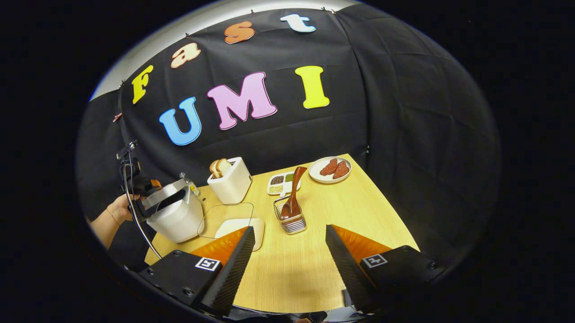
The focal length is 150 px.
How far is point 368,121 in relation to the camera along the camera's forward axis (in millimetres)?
828

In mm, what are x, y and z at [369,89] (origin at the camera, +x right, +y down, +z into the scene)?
(519, -541, 688)

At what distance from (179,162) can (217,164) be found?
1.663 feet

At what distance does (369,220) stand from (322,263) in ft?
0.660

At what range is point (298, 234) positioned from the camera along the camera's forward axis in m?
0.397

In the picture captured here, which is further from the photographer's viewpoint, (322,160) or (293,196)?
(322,160)

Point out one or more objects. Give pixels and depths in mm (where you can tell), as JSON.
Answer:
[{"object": "brown wooden spoon", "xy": [293, 197], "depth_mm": 417}, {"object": "wire chopstick holder", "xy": [292, 221]}, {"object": "wooden table", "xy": [359, 210], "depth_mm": 404}]

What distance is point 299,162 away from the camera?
930 millimetres

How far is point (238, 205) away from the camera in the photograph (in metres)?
0.600

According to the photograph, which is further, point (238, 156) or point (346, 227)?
point (238, 156)

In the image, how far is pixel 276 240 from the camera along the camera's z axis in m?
0.394

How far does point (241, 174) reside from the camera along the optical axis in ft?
2.222

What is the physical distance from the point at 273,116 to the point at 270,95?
14.2cm

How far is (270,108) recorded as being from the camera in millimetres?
750

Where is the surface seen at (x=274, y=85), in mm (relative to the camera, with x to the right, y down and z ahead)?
(-74, -495, 684)

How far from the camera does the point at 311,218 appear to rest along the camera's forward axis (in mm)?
444

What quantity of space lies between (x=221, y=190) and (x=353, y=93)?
0.961 m
